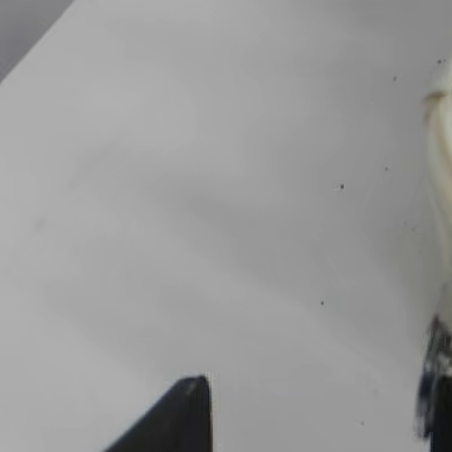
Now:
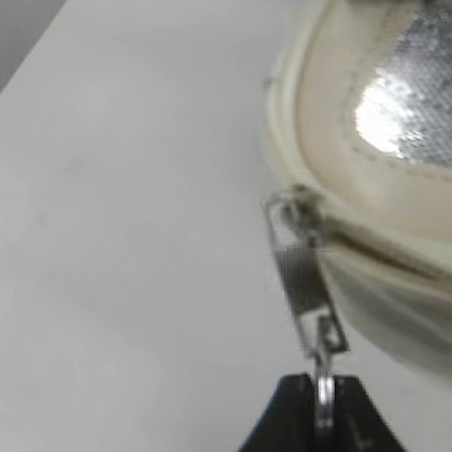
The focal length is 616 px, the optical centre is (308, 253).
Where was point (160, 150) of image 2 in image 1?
[189, 154]
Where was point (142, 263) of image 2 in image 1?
[163, 276]
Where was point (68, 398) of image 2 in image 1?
[69, 420]
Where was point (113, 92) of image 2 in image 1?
[139, 86]
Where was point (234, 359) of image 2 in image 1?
[264, 392]
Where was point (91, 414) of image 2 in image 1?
[94, 441]
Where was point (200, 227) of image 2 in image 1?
[231, 242]
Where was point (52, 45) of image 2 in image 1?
[71, 28]
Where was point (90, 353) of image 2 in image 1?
[97, 371]
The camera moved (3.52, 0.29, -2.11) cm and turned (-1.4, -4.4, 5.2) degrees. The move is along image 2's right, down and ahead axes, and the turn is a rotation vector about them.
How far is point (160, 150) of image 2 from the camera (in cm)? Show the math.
Same point in image 1: (189, 154)
Lens distortion: small
Without the rotation = (189, 154) rotated by (1.4, 4.4, -5.2) degrees = (228, 149)
Parallax in x = 228 - 160 = 68 px
Pixels from centre = 228 - 308 = -80 px
Depth = (focal length * move right - pixels from centre * move ahead) / parallax = (616 * 3.52 - (-80) * (-2.11)) / 68 = (2168.32 - 168.8) / 68 = 1999.52 / 68 = 29.4 cm
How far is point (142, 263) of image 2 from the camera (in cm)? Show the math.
Same point in image 1: (163, 276)
Lens distortion: small
Without the rotation = (163, 276) rotated by (1.4, 4.4, -5.2) degrees = (214, 271)
Parallax in x = 214 - 142 = 72 px
Pixels from centre = 214 - 308 = -94 px
Depth = (focal length * move right - pixels from centre * move ahead) / parallax = (616 * 3.52 - (-94) * (-2.11)) / 72 = (2168.32 - 198.34) / 72 = 1969.98 / 72 = 27.4 cm
